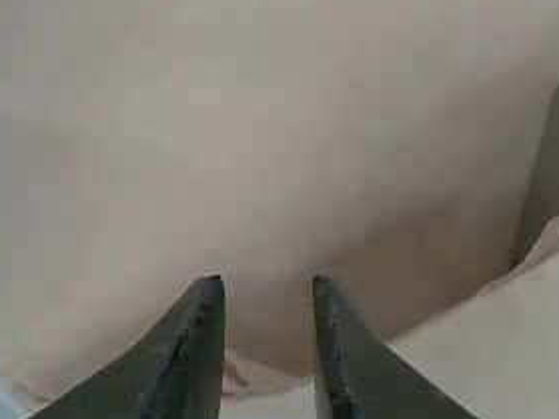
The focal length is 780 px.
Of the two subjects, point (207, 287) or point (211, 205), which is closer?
point (207, 287)

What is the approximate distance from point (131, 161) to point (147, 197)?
13mm

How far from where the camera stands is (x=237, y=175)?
265 millimetres

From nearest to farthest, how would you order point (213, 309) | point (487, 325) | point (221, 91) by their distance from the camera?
1. point (213, 309)
2. point (487, 325)
3. point (221, 91)

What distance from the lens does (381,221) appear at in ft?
0.907

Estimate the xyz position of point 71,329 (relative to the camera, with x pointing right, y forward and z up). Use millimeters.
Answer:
(-72, 277, -41)

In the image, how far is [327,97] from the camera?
26.0cm

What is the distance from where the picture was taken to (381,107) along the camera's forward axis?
0.864 ft

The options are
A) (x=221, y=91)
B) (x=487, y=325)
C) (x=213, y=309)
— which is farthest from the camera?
(x=221, y=91)

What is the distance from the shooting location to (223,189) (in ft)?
0.874

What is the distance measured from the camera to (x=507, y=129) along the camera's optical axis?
0.888ft

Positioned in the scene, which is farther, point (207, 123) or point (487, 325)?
point (207, 123)

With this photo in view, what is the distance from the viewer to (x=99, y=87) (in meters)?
0.251

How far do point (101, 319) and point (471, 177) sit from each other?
13.9cm

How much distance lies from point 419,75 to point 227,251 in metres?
0.090

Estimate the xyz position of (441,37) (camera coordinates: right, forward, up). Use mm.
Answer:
(55, 258, 58)

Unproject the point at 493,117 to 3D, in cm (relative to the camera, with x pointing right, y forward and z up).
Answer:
(7.5, 26.9, 3.2)

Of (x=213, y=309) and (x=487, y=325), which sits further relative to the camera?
(x=487, y=325)

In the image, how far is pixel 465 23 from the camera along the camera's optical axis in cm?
25.7

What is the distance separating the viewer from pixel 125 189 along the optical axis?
263mm

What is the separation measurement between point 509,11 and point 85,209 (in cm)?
15.7

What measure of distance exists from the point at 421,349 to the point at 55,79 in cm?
14.1

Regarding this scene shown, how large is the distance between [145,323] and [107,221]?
4.0cm
